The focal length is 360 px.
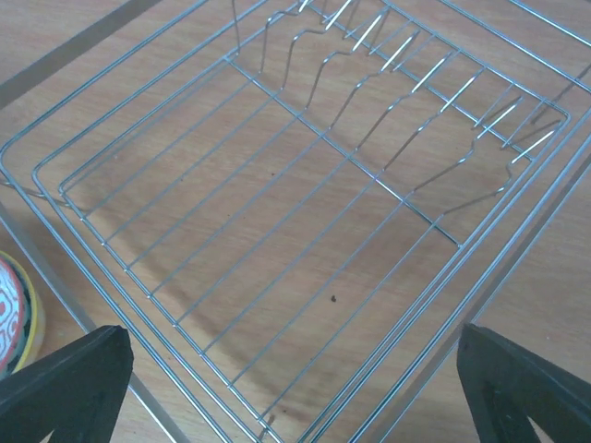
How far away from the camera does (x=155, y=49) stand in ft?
1.282

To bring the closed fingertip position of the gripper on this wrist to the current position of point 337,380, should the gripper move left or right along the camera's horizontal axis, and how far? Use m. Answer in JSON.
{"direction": "right", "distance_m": 0.033}

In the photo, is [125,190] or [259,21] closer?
[125,190]

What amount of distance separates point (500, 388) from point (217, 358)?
0.783 ft

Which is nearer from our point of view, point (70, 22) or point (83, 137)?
point (83, 137)

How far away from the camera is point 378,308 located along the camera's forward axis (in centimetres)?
29.1

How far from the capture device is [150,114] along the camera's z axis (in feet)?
1.180

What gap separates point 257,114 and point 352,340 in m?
0.227

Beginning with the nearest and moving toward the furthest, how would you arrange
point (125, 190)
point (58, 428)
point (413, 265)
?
point (58, 428)
point (413, 265)
point (125, 190)

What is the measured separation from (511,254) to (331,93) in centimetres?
22.3

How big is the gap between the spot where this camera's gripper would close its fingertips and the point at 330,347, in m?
0.200

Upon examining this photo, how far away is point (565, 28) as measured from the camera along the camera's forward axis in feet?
1.290

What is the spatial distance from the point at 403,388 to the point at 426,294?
7.3cm

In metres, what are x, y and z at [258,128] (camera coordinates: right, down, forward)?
(-0.034, -0.088, 0.353)

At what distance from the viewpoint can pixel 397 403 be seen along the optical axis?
0.875ft

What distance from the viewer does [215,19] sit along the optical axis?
15.94 inches

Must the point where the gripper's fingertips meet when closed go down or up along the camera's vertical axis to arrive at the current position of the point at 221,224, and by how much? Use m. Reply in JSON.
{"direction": "up", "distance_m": 0.029}

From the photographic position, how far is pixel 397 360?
0.277 m

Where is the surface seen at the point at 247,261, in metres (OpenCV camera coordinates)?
(-0.038, 0.036, 0.307)

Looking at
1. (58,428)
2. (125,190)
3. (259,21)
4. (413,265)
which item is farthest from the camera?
(259,21)

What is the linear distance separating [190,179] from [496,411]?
0.301 m

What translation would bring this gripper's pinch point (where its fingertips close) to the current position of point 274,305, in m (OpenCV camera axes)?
(-0.015, 0.036, 0.198)

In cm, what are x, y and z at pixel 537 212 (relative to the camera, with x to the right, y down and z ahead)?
(21.5, -0.5, 31.6)

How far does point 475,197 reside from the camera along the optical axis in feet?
1.064

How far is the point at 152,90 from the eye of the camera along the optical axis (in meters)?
0.371

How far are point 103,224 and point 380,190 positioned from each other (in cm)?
24.9

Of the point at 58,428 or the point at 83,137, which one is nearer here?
the point at 58,428
